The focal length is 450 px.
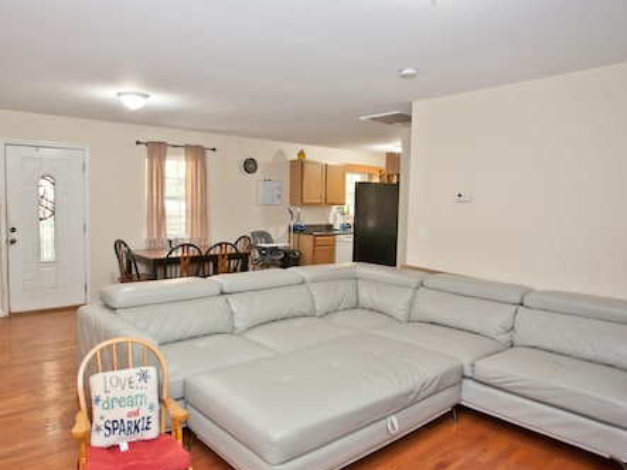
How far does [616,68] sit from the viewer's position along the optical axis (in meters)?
3.33

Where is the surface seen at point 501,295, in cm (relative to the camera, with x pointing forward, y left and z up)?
(345, -136, -44)

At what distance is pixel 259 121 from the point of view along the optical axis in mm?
5603

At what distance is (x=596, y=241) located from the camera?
3.47 meters

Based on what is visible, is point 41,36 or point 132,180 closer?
point 41,36

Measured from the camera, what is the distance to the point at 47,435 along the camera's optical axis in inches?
102

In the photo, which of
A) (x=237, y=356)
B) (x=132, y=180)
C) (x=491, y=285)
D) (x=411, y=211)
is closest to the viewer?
(x=237, y=356)

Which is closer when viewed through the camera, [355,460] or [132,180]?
[355,460]

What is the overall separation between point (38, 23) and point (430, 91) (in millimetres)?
3037

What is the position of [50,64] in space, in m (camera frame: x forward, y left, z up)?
(3.13, 1.92, 1.24)

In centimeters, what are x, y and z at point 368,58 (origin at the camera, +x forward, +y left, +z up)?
(313, -37, 120)

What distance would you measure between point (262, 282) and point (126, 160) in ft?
11.0

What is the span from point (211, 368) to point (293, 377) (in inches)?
19.7

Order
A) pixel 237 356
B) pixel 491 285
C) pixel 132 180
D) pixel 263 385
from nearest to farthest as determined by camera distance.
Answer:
pixel 263 385
pixel 237 356
pixel 491 285
pixel 132 180

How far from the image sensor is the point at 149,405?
6.41 feet

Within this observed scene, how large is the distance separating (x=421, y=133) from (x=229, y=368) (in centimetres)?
298

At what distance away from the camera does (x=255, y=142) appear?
720 centimetres

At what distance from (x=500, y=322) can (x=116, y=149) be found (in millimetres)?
4880

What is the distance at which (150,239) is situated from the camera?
603 centimetres

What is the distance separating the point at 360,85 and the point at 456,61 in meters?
0.89

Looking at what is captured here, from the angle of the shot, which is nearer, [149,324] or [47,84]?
[149,324]

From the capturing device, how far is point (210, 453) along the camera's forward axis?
249 cm

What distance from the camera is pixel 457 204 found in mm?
4222
